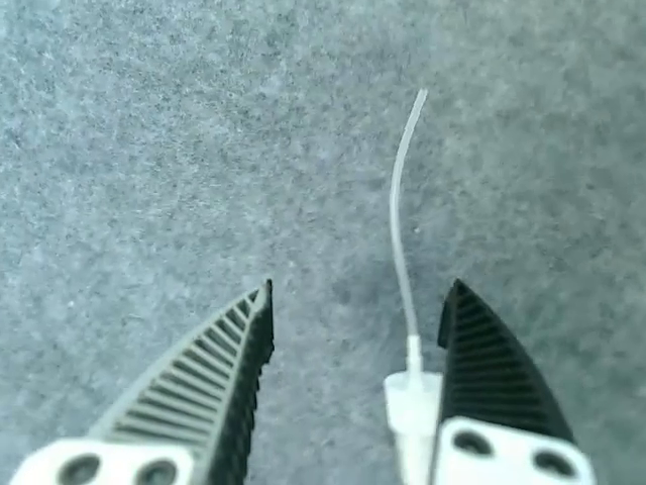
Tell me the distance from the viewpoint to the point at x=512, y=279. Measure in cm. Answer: about 17.2 centimeters
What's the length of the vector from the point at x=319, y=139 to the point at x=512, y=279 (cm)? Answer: about 9.1 centimeters
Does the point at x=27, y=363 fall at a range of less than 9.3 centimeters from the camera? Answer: no
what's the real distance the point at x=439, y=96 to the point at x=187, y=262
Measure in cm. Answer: about 11.8 centimeters
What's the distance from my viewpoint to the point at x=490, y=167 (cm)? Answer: about 17.3 centimeters
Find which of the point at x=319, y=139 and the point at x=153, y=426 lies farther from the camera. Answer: the point at x=319, y=139
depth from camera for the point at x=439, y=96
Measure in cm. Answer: about 17.4 centimeters
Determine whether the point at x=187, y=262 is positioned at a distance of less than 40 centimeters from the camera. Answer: yes
